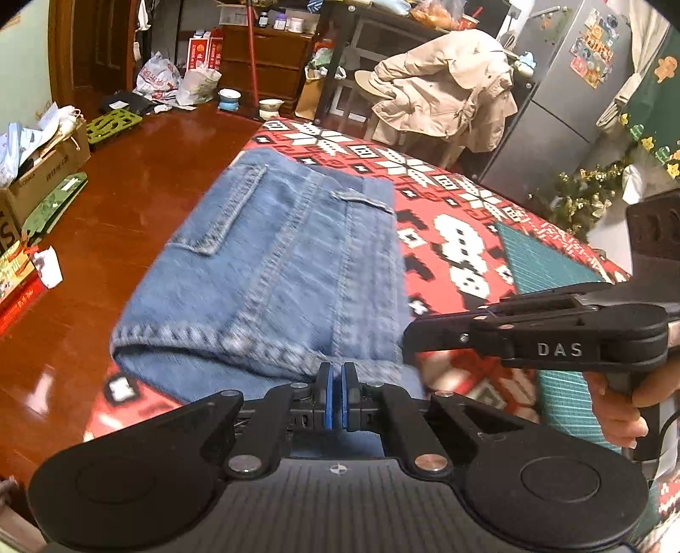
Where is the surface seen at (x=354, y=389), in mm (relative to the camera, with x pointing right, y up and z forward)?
(6, -34, 114)

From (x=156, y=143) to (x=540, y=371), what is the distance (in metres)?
1.547

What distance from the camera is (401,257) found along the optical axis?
0.264 metres

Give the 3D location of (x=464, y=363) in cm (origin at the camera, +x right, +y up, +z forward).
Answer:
(10.5, -5.5, 24.7)

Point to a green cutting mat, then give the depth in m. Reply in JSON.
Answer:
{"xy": [540, 260], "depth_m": 0.391}

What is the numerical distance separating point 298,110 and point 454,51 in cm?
97.9

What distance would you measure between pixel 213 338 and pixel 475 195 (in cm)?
43.8

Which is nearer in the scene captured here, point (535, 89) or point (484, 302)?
point (484, 302)

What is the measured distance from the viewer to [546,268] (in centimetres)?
38.5

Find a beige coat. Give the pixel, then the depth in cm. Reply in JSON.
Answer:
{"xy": [446, 89], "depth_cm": 84.8}

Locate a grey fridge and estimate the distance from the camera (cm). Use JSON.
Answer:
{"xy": [565, 106], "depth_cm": 108.0}

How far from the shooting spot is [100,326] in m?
0.650

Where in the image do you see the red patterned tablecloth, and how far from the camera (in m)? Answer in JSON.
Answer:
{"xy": [459, 238], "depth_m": 0.352}

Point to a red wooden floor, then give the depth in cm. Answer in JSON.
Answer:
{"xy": [140, 187], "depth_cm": 95.9}

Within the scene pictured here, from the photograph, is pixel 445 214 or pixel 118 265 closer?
pixel 445 214

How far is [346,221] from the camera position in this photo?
0.836 feet

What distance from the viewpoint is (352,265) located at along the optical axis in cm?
22.8

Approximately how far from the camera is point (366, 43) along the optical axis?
1323mm

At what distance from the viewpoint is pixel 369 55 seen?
1.365 metres

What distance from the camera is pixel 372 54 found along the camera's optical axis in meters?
1.358

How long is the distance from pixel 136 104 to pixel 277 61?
80.5cm

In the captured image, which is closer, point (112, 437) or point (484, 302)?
point (112, 437)
